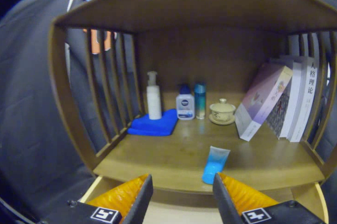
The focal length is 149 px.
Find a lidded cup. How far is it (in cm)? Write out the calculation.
Pixel: (223, 111)
Edge pixels: (210, 110), (233, 112)
Size in pixels = √((233 − 210)² + (112 − 110)²) = 23 px
Actual size ≈ 7.3 cm
Depth = focal length × actual size ÷ size in pixels = 149 × 7.3 ÷ 23 = 47.3 cm
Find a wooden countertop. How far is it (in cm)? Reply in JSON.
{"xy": [164, 157], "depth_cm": 33.3}
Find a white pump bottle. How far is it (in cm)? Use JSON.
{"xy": [153, 97], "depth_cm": 48.0}
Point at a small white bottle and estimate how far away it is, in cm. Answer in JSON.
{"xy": [185, 106], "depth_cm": 48.7}
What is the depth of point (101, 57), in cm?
29.8
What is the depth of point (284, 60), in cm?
29.8
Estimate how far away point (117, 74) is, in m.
0.380
